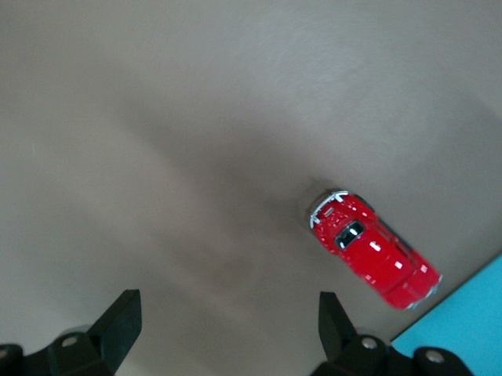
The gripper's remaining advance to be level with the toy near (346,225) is 5.8 cm.
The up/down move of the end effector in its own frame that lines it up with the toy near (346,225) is 2.7 cm up.
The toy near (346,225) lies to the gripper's right.
